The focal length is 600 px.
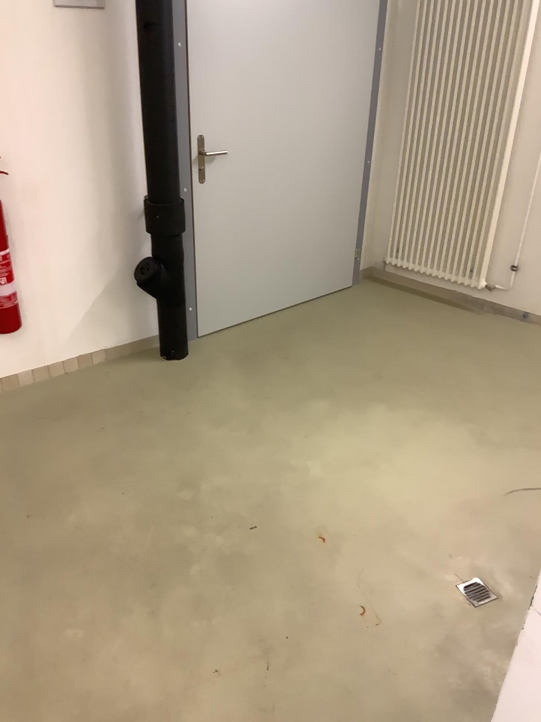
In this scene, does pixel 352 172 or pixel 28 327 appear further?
pixel 352 172

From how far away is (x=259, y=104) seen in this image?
3162 millimetres

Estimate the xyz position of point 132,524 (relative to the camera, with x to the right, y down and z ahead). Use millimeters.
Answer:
(-481, 602, 2111)

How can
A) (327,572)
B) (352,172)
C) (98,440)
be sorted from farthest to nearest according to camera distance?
(352,172) → (98,440) → (327,572)

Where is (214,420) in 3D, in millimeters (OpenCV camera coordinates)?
(-250, 303, 2717)

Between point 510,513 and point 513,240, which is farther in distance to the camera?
point 513,240

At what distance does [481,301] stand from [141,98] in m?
2.41

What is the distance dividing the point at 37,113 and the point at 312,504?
196 centimetres

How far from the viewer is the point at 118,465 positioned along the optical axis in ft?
7.89

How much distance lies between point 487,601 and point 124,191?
2.32 m

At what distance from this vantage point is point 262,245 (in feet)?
11.7

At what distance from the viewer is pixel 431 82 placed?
11.8 ft

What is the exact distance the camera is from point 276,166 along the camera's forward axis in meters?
3.41

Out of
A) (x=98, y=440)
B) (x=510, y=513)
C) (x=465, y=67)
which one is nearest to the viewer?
(x=510, y=513)

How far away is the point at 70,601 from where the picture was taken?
181 centimetres

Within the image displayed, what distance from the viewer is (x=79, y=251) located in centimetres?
287

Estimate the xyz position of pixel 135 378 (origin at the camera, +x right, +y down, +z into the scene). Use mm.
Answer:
(-674, 125, 3021)

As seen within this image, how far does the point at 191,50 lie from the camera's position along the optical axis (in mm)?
2783

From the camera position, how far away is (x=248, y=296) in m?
3.63

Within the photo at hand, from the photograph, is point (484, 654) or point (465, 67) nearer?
point (484, 654)

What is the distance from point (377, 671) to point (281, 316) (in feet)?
7.85

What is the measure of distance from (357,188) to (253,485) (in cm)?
248

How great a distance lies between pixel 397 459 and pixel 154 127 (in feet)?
6.10
